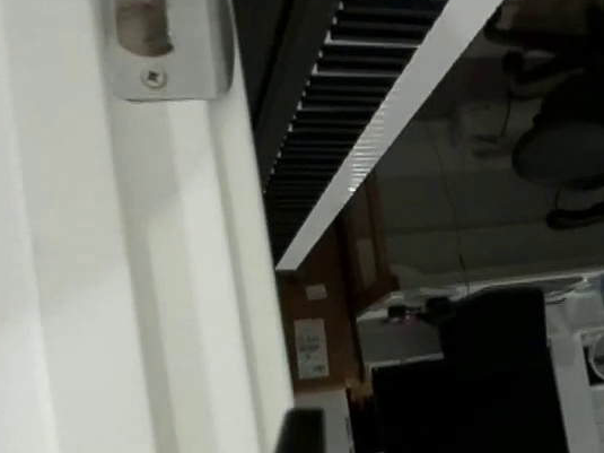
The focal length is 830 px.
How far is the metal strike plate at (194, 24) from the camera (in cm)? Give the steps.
Physical size ≈ 4.3 cm
Opposite edges: (102, 23), (230, 14)
Apparent size = √((230 - 102)² + (23 - 14)²) = 128 px
Depth = focal length · physical size / apparent size = 830 · 4.3 / 128 = 27.9 cm
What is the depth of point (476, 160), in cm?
318.4
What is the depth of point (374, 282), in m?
3.012
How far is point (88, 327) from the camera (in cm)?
25.5
